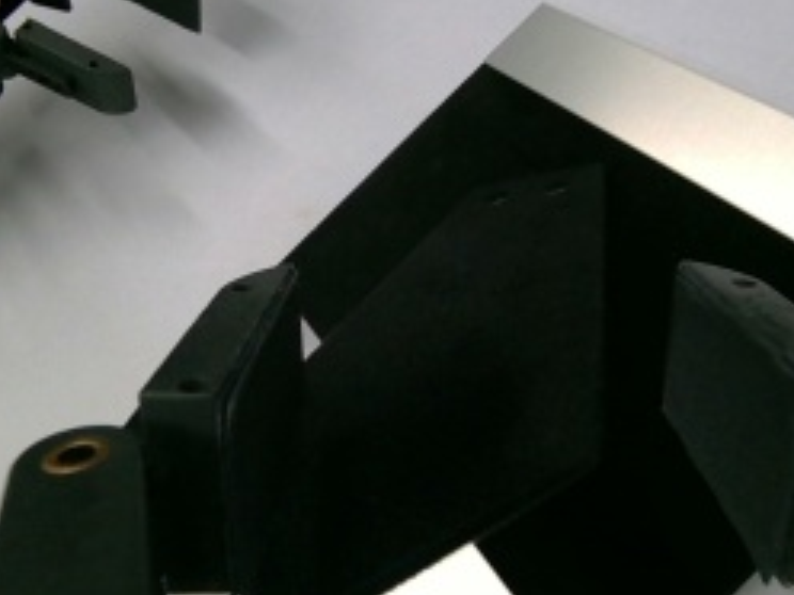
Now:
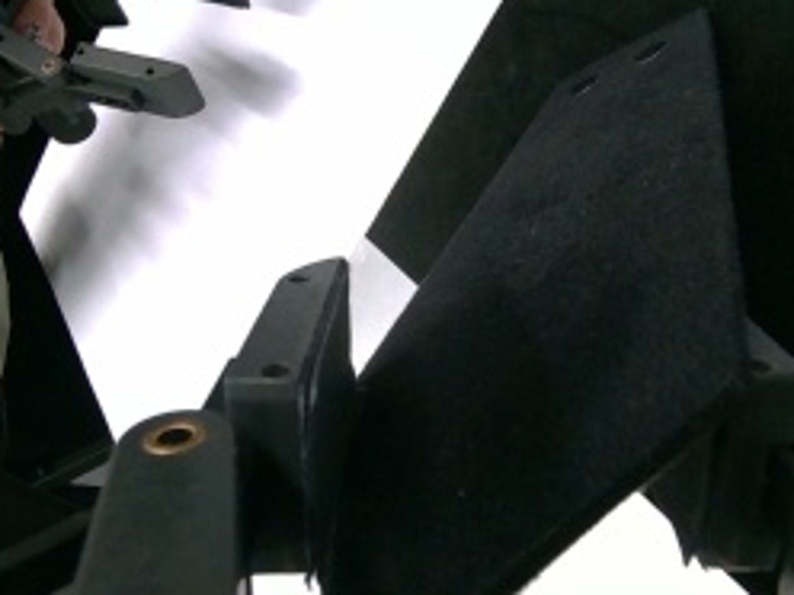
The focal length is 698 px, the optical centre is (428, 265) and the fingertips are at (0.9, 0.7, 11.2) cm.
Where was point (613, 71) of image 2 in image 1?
[523, 194]
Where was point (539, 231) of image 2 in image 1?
[449, 310]
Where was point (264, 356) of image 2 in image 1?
[186, 369]
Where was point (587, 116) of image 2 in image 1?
[497, 225]
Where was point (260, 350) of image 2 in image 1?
[185, 361]
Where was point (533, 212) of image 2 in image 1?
[444, 292]
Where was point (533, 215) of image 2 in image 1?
[444, 295]
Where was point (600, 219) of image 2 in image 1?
[502, 312]
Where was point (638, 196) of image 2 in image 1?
[534, 303]
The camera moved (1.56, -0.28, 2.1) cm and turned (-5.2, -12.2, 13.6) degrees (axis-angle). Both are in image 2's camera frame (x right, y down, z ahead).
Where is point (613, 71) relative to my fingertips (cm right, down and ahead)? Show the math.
Same point in image 1: (523, 194)
Lens distortion: small
Without the rotation = (523, 194) rotated by (5.2, 12.2, -13.6) degrees = (654, 84)
Parallax in x = 654 - 613 = 41 px
Pixels from centre = 654 - 428 = 226 px
Depth = (focal length × move right - pixels from centre × move ahead) / parallax = (698 × 1.56 - 226 × 2.1) / 41 = (1088.88 - 474.6) / 41 = 614.28 / 41 = 15.0 cm
Right of the camera = (x - centre x) × depth / focal length = (613 - 428) × 15.0 / 698 = 4.0 cm
Down from the camera = (y - centre y) × depth / focal length = (71 - 265) × 15.0 / 698 = -4.2 cm
From the fingertips = (right, down, depth) - fingertips = (4.0, -4.2, 15.0) - (0.9, 0.7, 11.2) = (3.1, -4.9, 3.8) cm
Would the fingertips close on that exact spot? no
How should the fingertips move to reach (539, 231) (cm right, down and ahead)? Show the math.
Same point in image 1: (449, 310)
Lens distortion: small
Without the rotation = (449, 310) rotated by (5.2, 12.2, -13.6) degrees = (602, 223)
Parallax in x = 602 - 539 = 63 px
Pixels from centre = 602 - 428 = 174 px
Depth = (focal length × move right - pixels from centre × move ahead) / parallax = (698 × 1.56 - 174 × 2.1) / 63 = (1088.88 - 365.4) / 63 = 723.48 / 63 = 11.5 cm
Right of the camera = (x - centre x) × depth / focal length = (539 - 428) × 11.5 / 698 = 1.8 cm
Down from the camera = (y - centre y) × depth / focal length = (231 - 265) × 11.5 / 698 = -0.6 cm
From the fingertips = (right, down, depth) - fingertips = (1.8, -0.6, 11.5) - (0.9, 0.7, 11.2) = (0.9, -1.3, 0.3) cm
Would the fingertips close on that exact spot? maybe
